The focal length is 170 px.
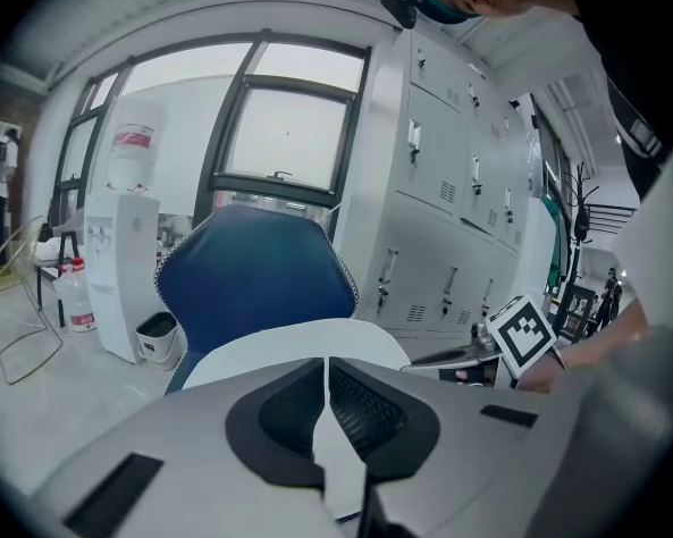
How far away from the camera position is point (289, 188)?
1.110 metres

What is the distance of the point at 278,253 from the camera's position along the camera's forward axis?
0.400 m

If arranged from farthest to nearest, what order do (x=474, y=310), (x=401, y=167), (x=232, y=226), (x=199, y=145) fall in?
(x=199, y=145) > (x=474, y=310) > (x=401, y=167) > (x=232, y=226)

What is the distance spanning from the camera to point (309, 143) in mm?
1081

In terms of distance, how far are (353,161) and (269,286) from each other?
110.3 cm

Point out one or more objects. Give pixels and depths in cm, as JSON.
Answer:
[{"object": "cushion", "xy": [261, 276], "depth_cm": 38.2}]

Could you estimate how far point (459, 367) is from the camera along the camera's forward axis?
17.3cm

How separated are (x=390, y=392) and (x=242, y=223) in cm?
44.1

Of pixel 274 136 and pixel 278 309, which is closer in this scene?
pixel 278 309

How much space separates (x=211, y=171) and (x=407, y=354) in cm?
159.0

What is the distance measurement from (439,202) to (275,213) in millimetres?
544

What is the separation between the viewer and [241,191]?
1081 millimetres

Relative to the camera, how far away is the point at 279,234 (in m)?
0.411

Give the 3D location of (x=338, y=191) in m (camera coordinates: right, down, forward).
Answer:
(0.020, -0.556, 1.172)

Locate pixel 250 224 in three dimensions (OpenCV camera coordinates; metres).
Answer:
(-0.212, -0.112, 0.389)

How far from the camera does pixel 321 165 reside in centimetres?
113.7

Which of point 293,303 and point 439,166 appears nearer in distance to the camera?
point 293,303

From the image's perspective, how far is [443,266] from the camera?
595 mm
